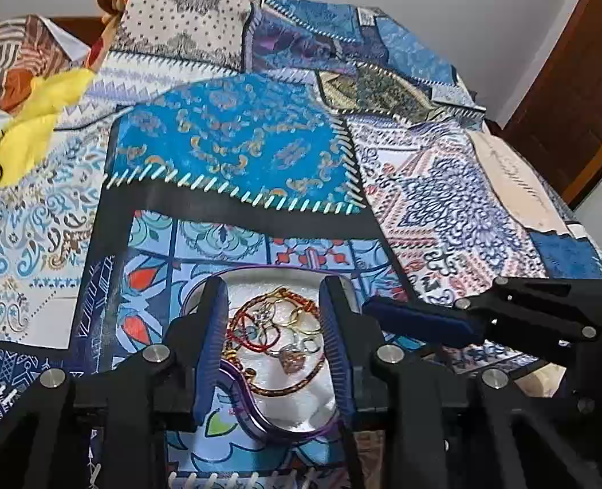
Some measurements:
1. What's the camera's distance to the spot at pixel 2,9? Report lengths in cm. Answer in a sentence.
The distance between the lens and the spot at pixel 2,9 is 82.7 cm.
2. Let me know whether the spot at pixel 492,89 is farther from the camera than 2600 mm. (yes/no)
No
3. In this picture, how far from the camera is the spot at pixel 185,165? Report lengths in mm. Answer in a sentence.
From the lens, the spot at pixel 185,165 is about 249 mm away.
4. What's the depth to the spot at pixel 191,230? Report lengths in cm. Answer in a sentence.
The spot at pixel 191,230 sits 22.9 cm from the camera.
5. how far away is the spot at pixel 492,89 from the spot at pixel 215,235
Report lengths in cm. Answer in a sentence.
The direct distance between the spot at pixel 215,235 and the spot at pixel 492,89 works out to 229.0 cm.
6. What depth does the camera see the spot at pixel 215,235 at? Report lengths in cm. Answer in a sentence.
The camera sees the spot at pixel 215,235 at a depth of 23.4 cm.
